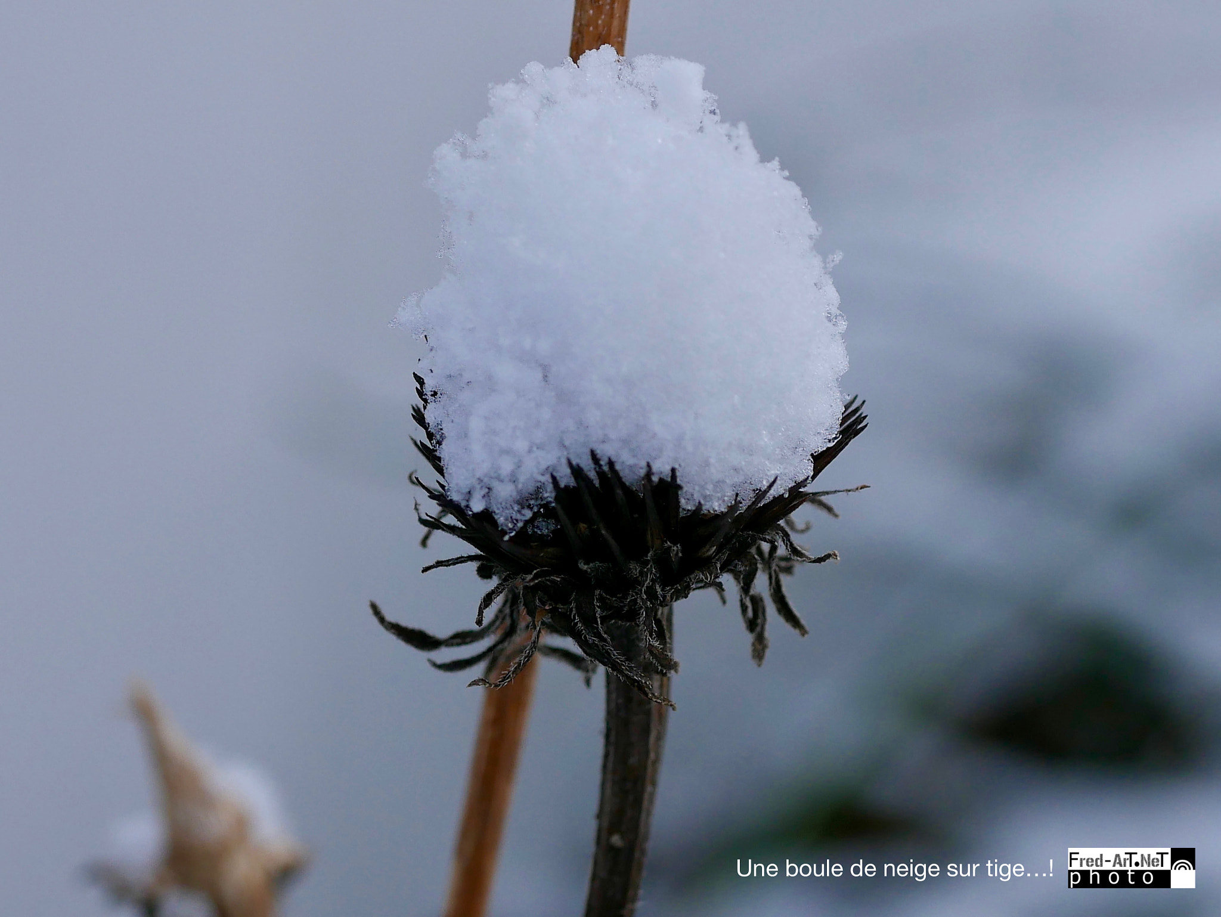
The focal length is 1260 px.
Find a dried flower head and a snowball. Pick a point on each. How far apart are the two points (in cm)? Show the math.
Dried flower head: pixel (617, 562), depth ≈ 8.9 cm
Snowball: pixel (623, 292), depth ≈ 8.8 cm
Offset across the image ≈ 1.9 cm
Depth offset = 8.9 - 8.8 = 0.1 cm
Straight-line distance = √(offset across the image² + depth offset²) = √(1.9² + 0.1²) = 1.9 cm
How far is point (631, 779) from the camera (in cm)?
10.8
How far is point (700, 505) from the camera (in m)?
0.090
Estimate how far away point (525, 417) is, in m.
0.091
